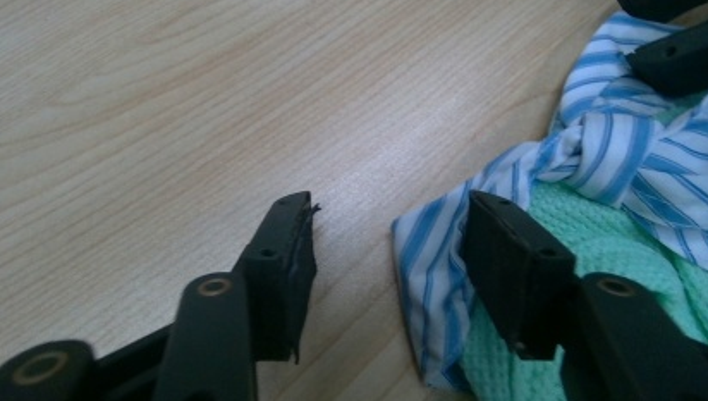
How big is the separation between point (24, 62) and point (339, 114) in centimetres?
10.3

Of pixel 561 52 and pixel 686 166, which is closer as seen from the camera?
pixel 686 166

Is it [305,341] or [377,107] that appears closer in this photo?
[305,341]

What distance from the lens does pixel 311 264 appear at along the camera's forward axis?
0.346 ft

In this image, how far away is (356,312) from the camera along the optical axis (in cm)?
10.7

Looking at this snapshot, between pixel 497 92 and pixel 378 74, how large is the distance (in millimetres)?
41

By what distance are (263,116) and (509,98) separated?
0.083 m

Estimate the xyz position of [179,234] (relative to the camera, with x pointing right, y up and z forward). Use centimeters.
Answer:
(-5.1, -1.0, 10.8)

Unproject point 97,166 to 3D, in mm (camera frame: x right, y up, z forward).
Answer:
(-78, 10, 112)

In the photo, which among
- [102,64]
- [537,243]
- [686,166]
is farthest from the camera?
[102,64]

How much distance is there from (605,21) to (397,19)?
0.071 m

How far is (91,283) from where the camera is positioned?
10.3 centimetres

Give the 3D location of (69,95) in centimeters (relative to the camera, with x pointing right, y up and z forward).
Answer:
(-9.0, 3.3, 11.7)

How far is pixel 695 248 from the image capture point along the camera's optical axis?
4.01 inches

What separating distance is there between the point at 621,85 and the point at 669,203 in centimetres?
4.2

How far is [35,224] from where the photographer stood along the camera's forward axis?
0.106 m

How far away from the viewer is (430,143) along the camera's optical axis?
0.399ft

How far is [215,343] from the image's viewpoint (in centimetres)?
5.5

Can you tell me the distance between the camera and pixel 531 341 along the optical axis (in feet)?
0.229

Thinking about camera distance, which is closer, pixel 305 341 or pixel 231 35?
pixel 305 341

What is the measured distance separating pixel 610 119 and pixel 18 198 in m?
0.170

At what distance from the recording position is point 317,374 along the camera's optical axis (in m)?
0.102

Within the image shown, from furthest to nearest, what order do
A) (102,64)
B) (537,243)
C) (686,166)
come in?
(102,64)
(686,166)
(537,243)
